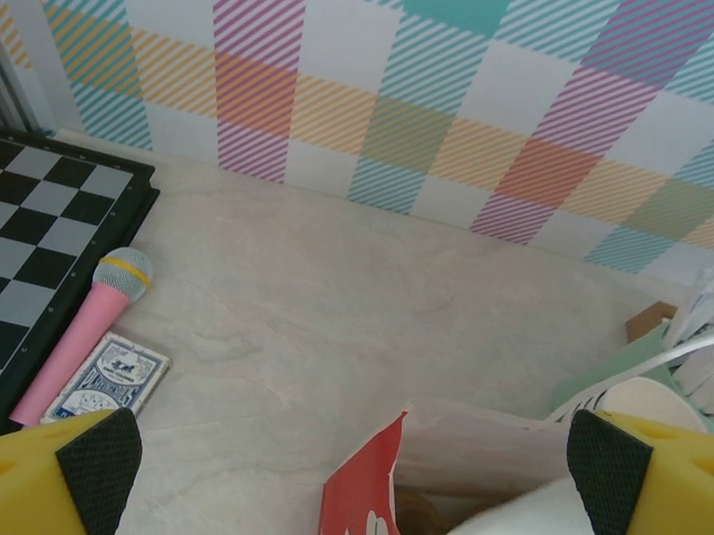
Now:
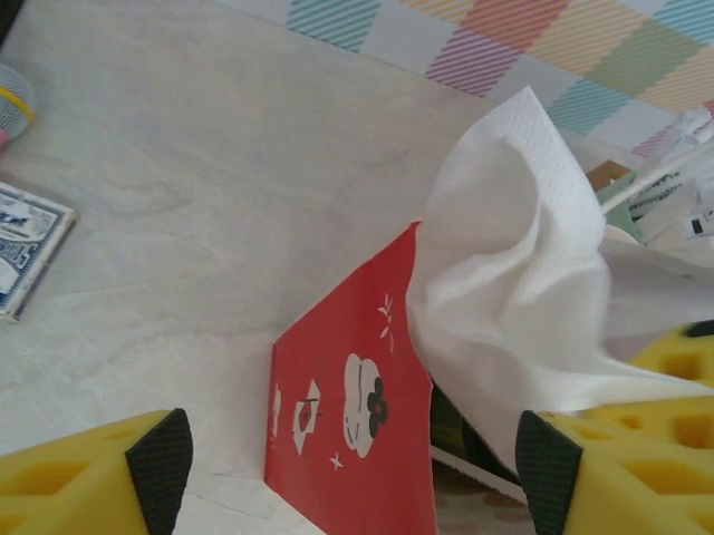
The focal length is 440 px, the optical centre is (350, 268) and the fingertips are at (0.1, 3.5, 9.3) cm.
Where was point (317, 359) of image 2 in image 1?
[350, 509]
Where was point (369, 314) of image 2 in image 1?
[383, 478]
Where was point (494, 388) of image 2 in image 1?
out of view
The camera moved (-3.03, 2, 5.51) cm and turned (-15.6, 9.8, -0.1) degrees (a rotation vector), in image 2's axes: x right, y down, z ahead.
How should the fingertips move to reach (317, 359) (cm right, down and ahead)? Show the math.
In image 1: (350, 509)
Lens distortion: small
Corrected for the turn = (350, 509) rotated by (15.6, -9.8, 0.1) degrees = (277, 372)
Disparity in x = 277 − 317 = -40 px
Pixels from centre = 277 − 350 = -73 px
Depth = (focal length × move right − pixels from centre × move ahead) ÷ disparity = (440 × (-3.03) − (-73) × 5.51) ÷ (-40) = (-1333.2 − (-402.23)) ÷ (-40) = -930.97 ÷ (-40) = 23.3 cm
Right of the camera = (x − centre x) × depth ÷ focal length = (317 − 350) × 23.3 ÷ 440 = -1.7 cm
Down from the camera = (y − centre y) × depth ÷ focal length = (359 − 268) × 23.3 ÷ 440 = 4.8 cm
Offset = (right, down, depth) − fingertips = (-1.7, 4.8, 23.3) − (0.1, 3.5, 9.3) = (-1.8, 1.3, 14.0) cm
Would the fingertips close on that exact spot? no
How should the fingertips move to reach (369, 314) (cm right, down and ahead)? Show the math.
In image 1: (383, 478)
Lens distortion: small
Corrected for the turn = (383, 478) rotated by (15.6, -9.8, 0.1) degrees = (307, 345)
Disparity in x = 307 − 369 = -62 px
Pixels from centre = 307 − 350 = -43 px
Depth = (focal length × move right − pixels from centre × move ahead) ÷ disparity = (440 × (-3.03) − (-43) × 5.51) ÷ (-62) = (-1333.2 − (-236.93)) ÷ (-62) = -1096.27 ÷ (-62) = 17.7 cm
Right of the camera = (x − centre x) × depth ÷ focal length = (369 − 350) × 17.7 ÷ 440 = 0.8 cm
Down from the camera = (y − centre y) × depth ÷ focal length = (314 − 268) × 17.7 ÷ 440 = 1.9 cm
Offset = (right, down, depth) − fingertips = (0.8, 1.9, 17.7) − (0.1, 3.5, 9.3) = (0.7, -1.6, 8.4) cm
Would the fingertips close on that exact spot? no
